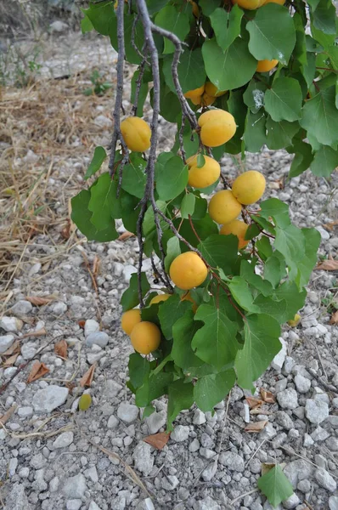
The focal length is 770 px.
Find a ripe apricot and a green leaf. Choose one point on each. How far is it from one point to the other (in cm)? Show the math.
Ripe apricot: at (188, 270), depth ≈ 81.9 cm
Green leaf: at (256, 348), depth ≈ 88.2 cm
Difference across the image ≈ 12.2 cm
Depth difference = 88.2 − 81.9 = 6.3 cm
Distance = √(difference across the image² + depth difference²) = √(12.2² + 6.3²) = 13.7 cm
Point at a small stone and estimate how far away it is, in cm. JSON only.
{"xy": [143, 458], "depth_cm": 116.5}
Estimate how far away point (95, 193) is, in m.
0.882
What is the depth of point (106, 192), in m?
0.895
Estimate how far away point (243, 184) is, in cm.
88.0
